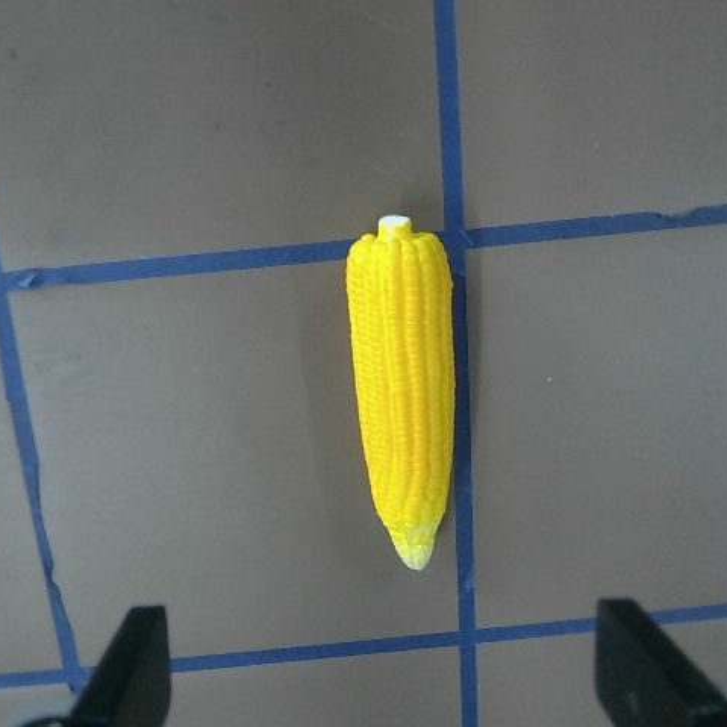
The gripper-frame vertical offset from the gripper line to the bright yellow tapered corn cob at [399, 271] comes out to 0.083 metres up.
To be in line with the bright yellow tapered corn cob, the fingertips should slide 0.020 metres right.
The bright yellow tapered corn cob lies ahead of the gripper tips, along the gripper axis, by 0.165 metres.
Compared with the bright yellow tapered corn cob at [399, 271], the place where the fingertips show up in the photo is lower.
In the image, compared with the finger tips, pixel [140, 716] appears lower.
